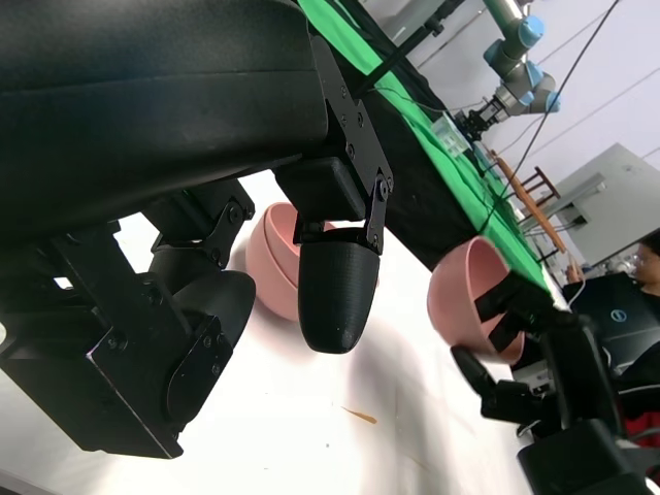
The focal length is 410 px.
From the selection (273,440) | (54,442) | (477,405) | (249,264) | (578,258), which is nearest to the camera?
(54,442)

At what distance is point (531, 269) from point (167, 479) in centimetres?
110.4

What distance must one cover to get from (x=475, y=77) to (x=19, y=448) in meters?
2.04

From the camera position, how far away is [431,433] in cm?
44.1

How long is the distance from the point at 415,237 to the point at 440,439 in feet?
2.22

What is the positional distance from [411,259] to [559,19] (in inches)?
66.24

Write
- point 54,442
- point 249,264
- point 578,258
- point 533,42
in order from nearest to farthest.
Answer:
point 54,442 < point 249,264 < point 533,42 < point 578,258

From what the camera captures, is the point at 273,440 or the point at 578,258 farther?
the point at 578,258

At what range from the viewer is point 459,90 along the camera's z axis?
1891 mm

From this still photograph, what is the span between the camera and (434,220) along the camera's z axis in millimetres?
1046

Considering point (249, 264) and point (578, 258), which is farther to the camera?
point (578, 258)

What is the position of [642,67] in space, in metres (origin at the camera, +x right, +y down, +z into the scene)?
(1.369, -0.803, 1.804)

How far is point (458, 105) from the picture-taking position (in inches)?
75.66

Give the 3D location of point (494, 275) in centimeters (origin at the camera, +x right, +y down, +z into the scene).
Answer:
(16.9, 3.0, 43.4)

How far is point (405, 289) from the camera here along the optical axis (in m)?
0.61

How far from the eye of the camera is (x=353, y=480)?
0.32m

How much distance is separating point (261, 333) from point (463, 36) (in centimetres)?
187.8

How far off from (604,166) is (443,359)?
141.6 cm

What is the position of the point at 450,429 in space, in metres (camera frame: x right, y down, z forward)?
(0.134, 0.213, 0.475)

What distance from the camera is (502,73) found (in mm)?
1274

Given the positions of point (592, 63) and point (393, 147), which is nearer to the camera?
point (393, 147)

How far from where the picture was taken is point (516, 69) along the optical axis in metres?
1.26

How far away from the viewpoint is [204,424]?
10.07 inches
